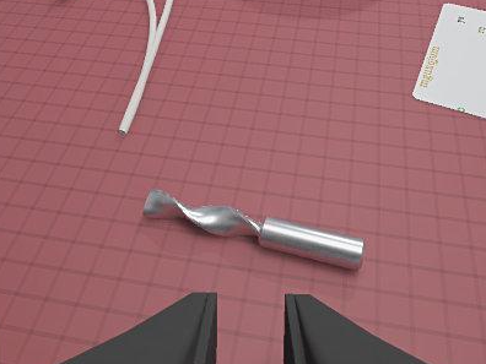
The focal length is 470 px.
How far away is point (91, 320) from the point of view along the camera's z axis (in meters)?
0.163

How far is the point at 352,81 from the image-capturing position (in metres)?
0.227

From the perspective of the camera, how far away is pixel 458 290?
6.47 inches

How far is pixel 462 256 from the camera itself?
171 mm

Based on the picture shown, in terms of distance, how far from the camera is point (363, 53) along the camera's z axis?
0.239 m

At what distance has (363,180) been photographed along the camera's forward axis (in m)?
0.192

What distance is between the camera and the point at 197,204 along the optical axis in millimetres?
188

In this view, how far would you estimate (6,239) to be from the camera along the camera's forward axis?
18.2 centimetres
